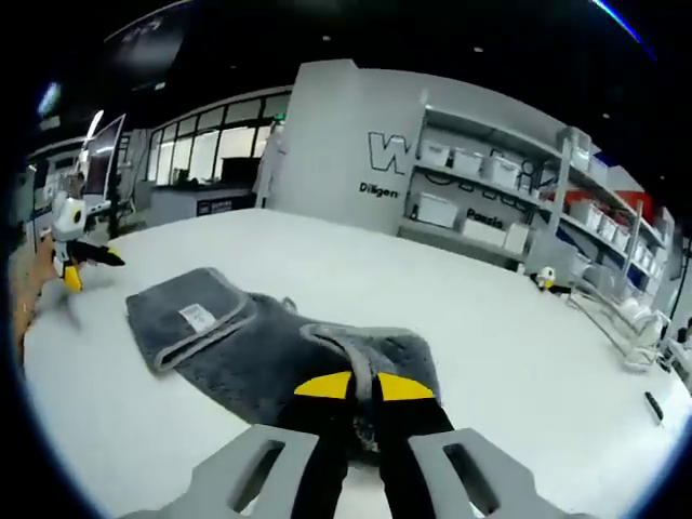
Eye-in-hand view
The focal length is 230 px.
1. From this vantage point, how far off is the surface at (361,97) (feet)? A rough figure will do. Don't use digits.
seven feet
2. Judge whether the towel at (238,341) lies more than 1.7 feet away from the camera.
no
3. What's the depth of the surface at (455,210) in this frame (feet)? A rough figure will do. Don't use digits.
seven feet
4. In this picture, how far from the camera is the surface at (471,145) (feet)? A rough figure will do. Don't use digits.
seven feet
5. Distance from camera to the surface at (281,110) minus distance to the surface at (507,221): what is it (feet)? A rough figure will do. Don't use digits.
two feet
